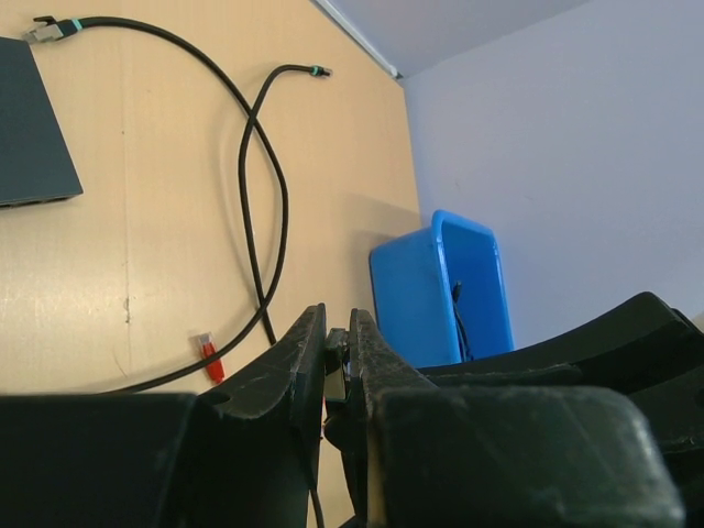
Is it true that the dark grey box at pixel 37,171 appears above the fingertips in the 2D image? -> yes
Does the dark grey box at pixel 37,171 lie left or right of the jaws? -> left
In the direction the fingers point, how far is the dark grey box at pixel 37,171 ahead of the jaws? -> 13.3 cm
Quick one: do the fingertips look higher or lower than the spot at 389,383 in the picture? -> higher
